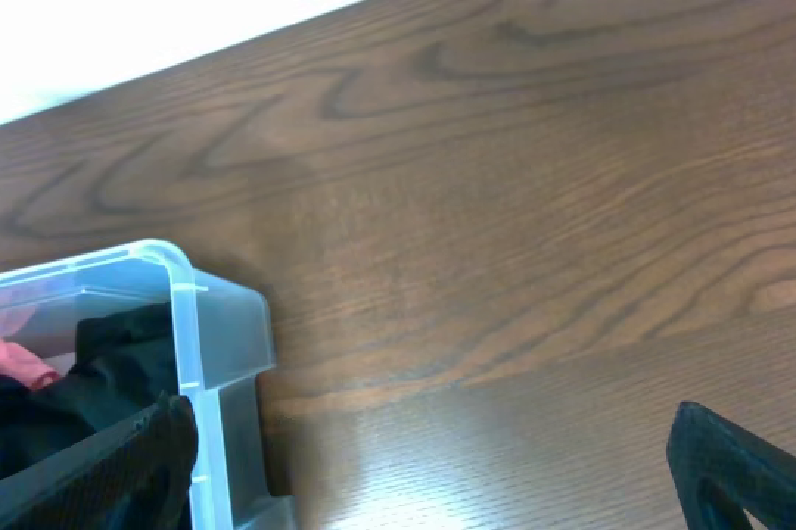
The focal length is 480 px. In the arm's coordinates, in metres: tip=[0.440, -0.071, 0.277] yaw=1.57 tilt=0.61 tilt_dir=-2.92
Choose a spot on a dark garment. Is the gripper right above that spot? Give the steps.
Dark garment: pixel (25, 424)
Where the gripper would land: (488, 367)
Gap right in the picture ≈ -0.308 m
Gap up in the picture ≈ -0.040 m
Picture right, in the arm's axes = (cos(yaw), sin(yaw)) = (cos(1.57), sin(1.57)) = (0.001, 1.000)
Picture up, in the arm's axes = (-sin(yaw), cos(yaw)) = (-1.000, 0.001)
Move = gap right · picture right + gap up · picture up = -0.308 · (0.001, 1.000) + (-0.040) · (-1.000, 0.001) = (0.040, -0.308) m
New position = tip + move = (0.440, -0.071) + (0.040, -0.308) = (0.480, -0.379) m
Distance to move = √(0.040² + (-0.308)²) = 0.311 m
Lined up (within 0.02 m)? 0.311 ≥ 0.02, so no
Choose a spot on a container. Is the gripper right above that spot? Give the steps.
Container: pixel (28, 304)
Where the gripper would land: (488, 367)
Gap right in the picture ≈ -0.310 m
Gap up in the picture ≈ 0.041 m
Picture right, in the arm's axes = (cos(yaw), sin(yaw)) = (cos(1.57), sin(1.57)) = (0.001, 1.000)
Picture up, in the arm's axes = (-sin(yaw), cos(yaw)) = (-1.000, 0.001)
Move = gap right · picture right + gap up · picture up = -0.310 · (0.001, 1.000) + 0.041 · (-1.000, 0.001) = (-0.041, -0.310) m
New position = tip + move = (0.440, -0.071) + (-0.041, -0.310) = (0.399, -0.381) m
Distance to move = √((-0.041)² + (-0.310)²) = 0.313 m
Lined up (within 0.02 m)? 0.313 ≥ 0.02, so no
